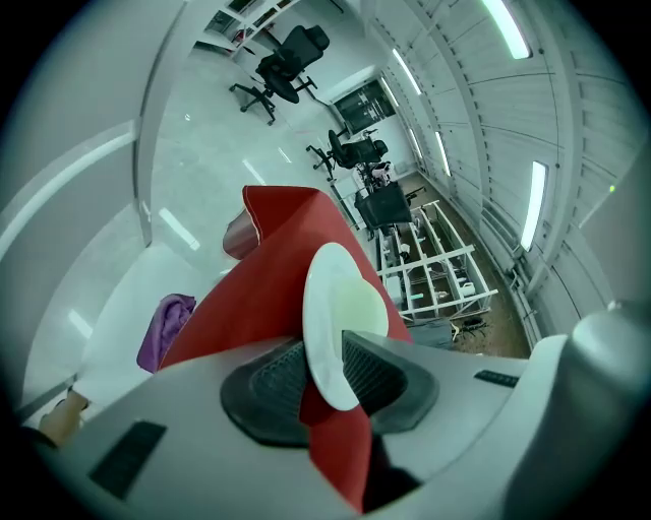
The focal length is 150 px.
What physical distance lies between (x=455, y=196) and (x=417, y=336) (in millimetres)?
4571

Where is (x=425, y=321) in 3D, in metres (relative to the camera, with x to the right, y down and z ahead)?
(1.560, 0.929, 2.032)

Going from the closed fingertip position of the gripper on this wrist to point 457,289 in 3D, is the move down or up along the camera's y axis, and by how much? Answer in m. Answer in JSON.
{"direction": "down", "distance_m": 0.402}

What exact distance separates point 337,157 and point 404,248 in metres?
2.27

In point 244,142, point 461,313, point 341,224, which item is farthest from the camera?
point 461,313

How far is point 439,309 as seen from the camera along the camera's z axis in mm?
2266

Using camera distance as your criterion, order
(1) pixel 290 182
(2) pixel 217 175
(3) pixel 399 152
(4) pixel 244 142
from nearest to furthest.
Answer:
(2) pixel 217 175 → (4) pixel 244 142 → (1) pixel 290 182 → (3) pixel 399 152

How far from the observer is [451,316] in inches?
82.82

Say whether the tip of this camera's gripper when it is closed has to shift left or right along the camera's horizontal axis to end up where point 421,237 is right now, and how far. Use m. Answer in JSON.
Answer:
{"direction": "right", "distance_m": 2.349}

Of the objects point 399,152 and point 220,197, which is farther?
point 399,152

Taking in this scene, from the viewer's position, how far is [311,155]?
2.10m

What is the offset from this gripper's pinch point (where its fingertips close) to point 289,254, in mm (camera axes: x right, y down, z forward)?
(-36, -59, 9)

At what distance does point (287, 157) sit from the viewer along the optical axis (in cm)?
155.0

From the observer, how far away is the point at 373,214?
184.3cm

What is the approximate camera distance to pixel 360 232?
9.909 ft

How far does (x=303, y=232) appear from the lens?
140 mm

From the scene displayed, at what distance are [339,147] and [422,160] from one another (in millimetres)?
4154

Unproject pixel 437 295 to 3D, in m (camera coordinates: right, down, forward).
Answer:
(1.845, 0.548, 2.141)

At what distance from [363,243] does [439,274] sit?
1726 millimetres

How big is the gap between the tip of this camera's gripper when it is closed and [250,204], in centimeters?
23.9

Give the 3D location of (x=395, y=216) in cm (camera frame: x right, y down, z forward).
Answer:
(85.4, -54.4, 172.2)

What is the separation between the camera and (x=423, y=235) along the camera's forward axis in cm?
344.3

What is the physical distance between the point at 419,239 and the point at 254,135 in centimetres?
360.1

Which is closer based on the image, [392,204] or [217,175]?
[217,175]

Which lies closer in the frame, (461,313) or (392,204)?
(392,204)

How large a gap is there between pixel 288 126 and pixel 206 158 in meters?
1.63

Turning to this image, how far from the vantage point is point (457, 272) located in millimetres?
2368
